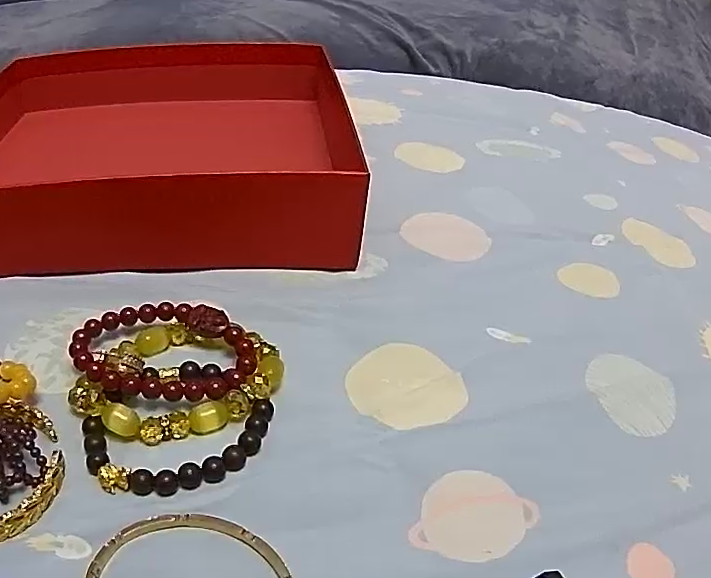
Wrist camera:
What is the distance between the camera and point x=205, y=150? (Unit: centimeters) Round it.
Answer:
39 centimeters
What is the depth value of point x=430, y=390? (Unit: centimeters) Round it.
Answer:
23 centimeters
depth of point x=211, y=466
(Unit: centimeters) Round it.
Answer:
19 centimeters
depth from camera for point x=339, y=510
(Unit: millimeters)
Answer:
184 millimeters
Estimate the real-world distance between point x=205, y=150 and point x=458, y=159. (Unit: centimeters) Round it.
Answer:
17 centimeters
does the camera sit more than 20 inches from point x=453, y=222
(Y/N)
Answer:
N
